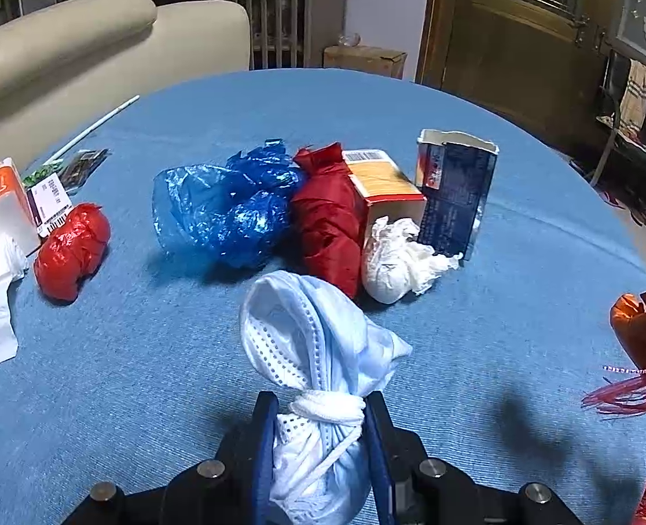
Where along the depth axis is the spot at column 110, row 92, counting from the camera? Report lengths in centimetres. About 53.5 centimetres
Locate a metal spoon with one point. I can't tell, because I don't see any metal spoon.
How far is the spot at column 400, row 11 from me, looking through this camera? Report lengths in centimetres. About 198.6 centimetres
